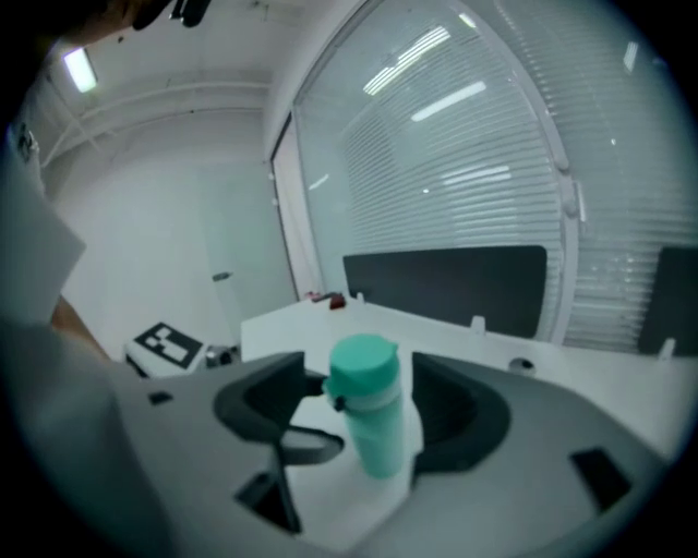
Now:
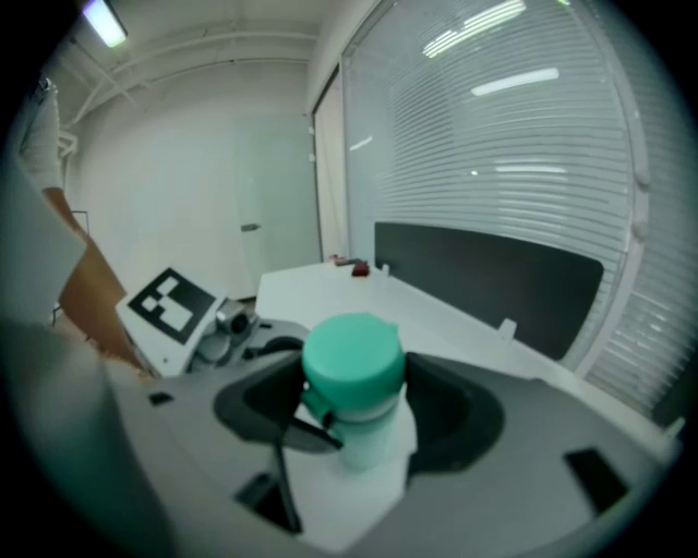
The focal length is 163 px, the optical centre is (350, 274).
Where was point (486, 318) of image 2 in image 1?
[458, 320]
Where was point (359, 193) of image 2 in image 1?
[324, 231]
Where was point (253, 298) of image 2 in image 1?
[234, 347]
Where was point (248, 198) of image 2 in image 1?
[217, 247]
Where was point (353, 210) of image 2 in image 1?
[321, 248]
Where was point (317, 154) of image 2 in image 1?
[280, 198]
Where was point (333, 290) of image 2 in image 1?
[315, 326]
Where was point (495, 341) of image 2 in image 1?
[471, 337]
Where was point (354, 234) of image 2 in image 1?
[325, 271]
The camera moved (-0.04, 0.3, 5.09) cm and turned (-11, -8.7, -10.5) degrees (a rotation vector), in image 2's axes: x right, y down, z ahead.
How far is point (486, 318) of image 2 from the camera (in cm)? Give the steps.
In image 1: (458, 320)
Lens distortion: too large to triangulate
Depth by eye ~ 36.9 cm
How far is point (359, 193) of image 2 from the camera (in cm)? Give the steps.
In image 1: (324, 231)
Lens distortion: small
With the camera's turn undone = (324, 231) rotated by (11, 8.7, 10.5) degrees = (360, 194)
Shift in x = 360 - 359 = 1 px, too small to triangulate
Depth by eye ~ 92.5 cm
